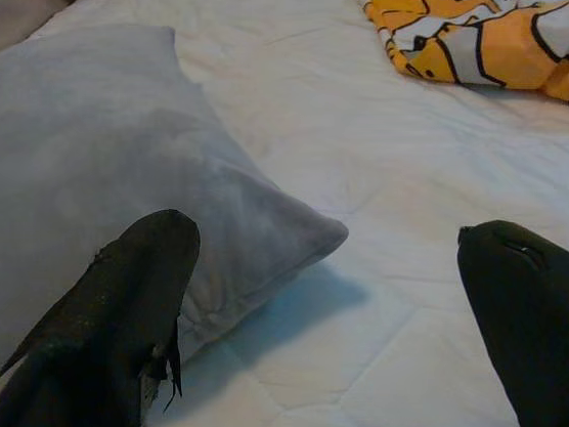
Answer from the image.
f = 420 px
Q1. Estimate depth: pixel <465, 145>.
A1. 38.7 cm

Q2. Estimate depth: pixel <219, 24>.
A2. 74.2 cm

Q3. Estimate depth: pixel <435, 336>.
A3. 26.9 cm

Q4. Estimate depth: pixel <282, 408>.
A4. 26.2 cm

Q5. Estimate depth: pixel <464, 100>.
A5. 43.6 cm

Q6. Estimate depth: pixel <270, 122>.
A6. 47.9 cm

